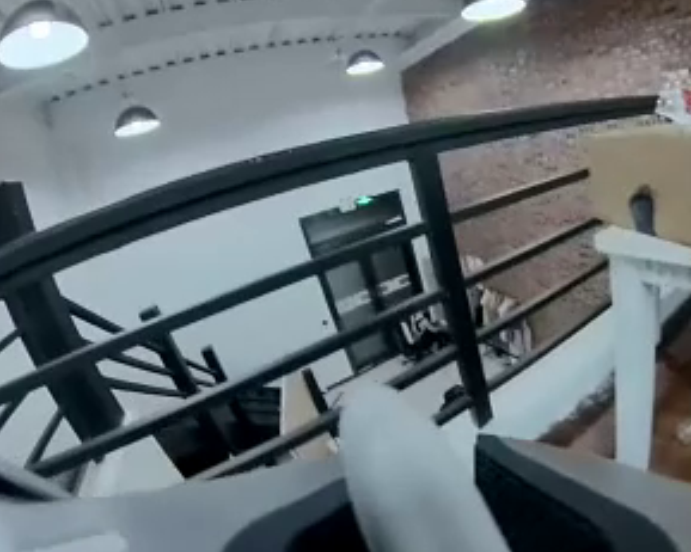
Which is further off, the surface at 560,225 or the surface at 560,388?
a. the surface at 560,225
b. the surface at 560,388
a
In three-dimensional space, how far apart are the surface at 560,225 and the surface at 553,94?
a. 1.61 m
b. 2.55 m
a
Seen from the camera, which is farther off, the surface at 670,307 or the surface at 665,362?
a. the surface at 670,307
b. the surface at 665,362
a
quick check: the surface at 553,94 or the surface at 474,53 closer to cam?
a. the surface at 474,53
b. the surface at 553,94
b
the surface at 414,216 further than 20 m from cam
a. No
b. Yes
a
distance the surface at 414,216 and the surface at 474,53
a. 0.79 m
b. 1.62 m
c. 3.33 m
c
